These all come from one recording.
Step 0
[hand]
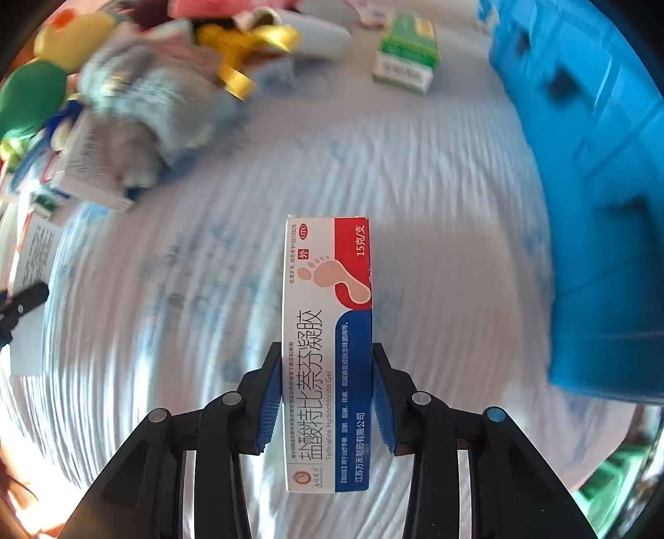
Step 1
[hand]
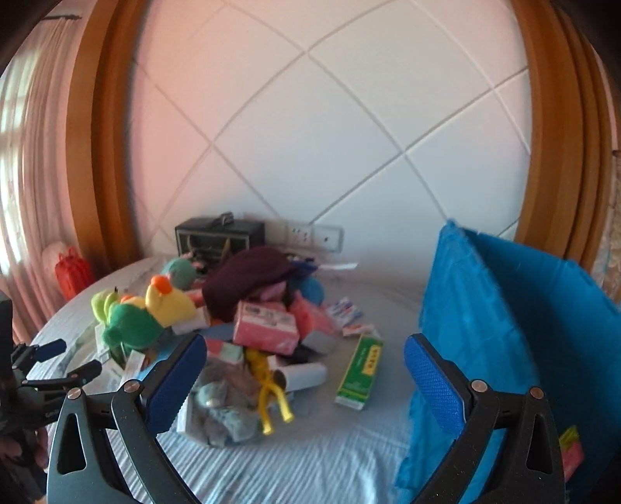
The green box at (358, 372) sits 15 inches from the camera.
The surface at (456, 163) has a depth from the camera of 21 inches.
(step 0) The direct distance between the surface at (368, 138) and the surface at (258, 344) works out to 7 inches.
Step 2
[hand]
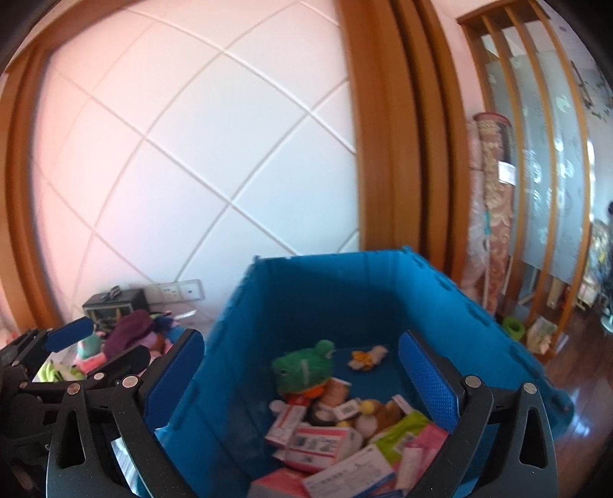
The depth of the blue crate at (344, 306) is 24 inches.
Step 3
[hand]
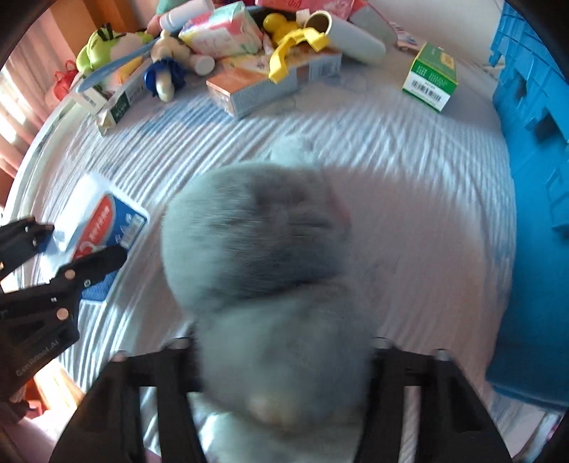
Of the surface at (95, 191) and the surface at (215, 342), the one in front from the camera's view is the surface at (215, 342).
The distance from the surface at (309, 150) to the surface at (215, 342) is 5 inches.
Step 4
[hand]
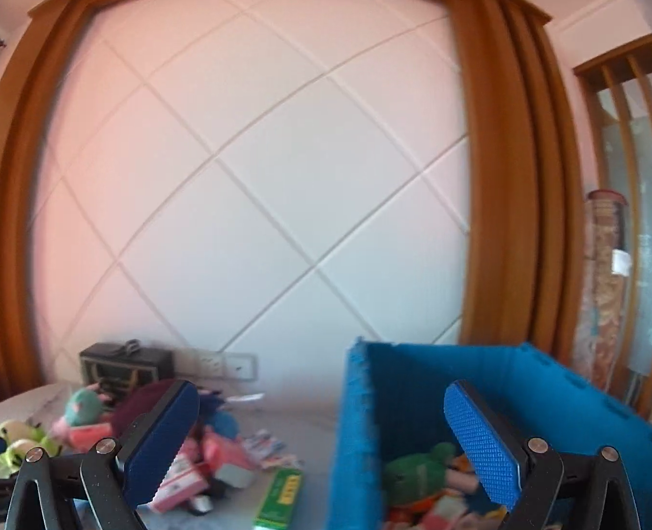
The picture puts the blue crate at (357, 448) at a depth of 9 inches.
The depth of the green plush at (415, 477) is 13 inches.
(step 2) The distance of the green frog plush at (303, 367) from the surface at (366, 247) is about 19 inches.
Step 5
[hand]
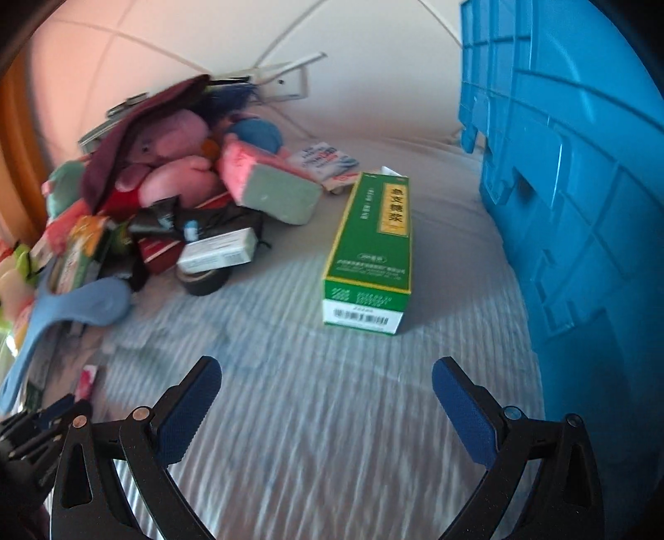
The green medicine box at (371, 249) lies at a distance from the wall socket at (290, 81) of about 18 inches.
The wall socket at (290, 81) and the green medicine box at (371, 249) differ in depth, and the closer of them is the green medicine box.
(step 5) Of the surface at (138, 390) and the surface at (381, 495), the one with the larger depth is the surface at (138, 390).
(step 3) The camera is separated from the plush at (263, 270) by 3 inches.
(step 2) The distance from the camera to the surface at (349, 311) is 24 inches.
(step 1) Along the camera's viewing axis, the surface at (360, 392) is 14 inches out.
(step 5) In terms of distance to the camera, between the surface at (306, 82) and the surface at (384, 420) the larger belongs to the surface at (306, 82).
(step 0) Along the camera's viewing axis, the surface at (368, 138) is 7 inches out.
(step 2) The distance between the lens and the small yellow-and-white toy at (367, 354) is 23 inches.
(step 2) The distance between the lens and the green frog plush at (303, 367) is 16 inches.
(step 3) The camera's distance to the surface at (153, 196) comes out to 6 inches.
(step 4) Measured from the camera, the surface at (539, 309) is 29 inches away.
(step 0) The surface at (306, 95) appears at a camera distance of 7 inches.
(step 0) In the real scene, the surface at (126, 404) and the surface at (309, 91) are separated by 12 inches, point to point.
